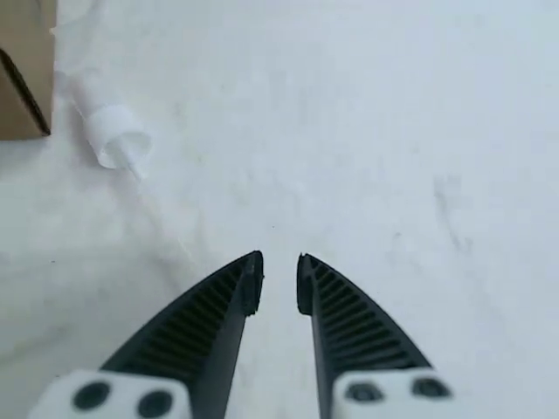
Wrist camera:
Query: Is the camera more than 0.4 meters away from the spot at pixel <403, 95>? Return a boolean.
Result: false
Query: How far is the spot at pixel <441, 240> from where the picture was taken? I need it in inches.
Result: 8.6 inches
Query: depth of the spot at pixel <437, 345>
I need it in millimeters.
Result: 193 millimeters
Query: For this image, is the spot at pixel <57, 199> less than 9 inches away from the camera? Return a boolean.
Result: true
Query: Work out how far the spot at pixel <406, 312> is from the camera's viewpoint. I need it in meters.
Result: 0.196 meters
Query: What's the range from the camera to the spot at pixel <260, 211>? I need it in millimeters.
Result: 198 millimeters
